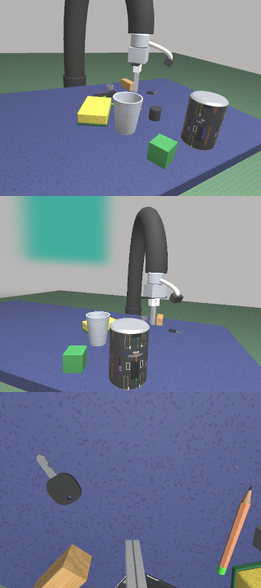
(1) If I drew a straight line from the pencil seen at <235, 531> to the block seen at <59, 581>, how long would it be? Reply in plain English.
Solution: I get 6.5 inches.
(2) What's the range from the camera to the key seen at <60, 484>? Reply in plain English.
Solution: Approximately 4.7 inches.
(3) Pixel <25, 423> — depth? Reply in plain English.
Solution: Looks like 4.1 inches.
(4) Could you tell me how far apart pixel <0, 566> and the key seen at <60, 484> really are? Reply in plain English.
Solution: About 4.8 inches, straight-line.
(5) From where this photo was taken, how far away is the block seen at <59, 581>? Reply in plain English.
Solution: Somewhere near 4.8 inches.
(6) Please tell me the depth of pixel <0, 566> as seen from the camera. Reply in plain English.
Solution: The depth is 5.8 inches.
(7) Tell me how far into the scene the pencil seen at <235, 531> sits, measured from the camera. Reply in plain English.
Solution: Roughly 5.7 inches.
(8) How far from the camera would you say pixel <59, 557> is? Reply in plain English.
Solution: I'd say 5.7 inches.
